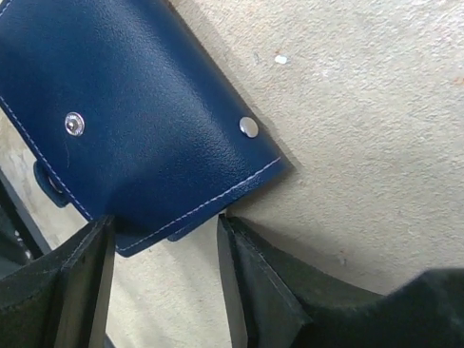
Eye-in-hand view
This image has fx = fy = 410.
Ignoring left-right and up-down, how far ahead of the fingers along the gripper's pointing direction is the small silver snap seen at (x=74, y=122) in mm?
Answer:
Roughly 30 millimeters
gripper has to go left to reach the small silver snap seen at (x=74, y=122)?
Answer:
Yes
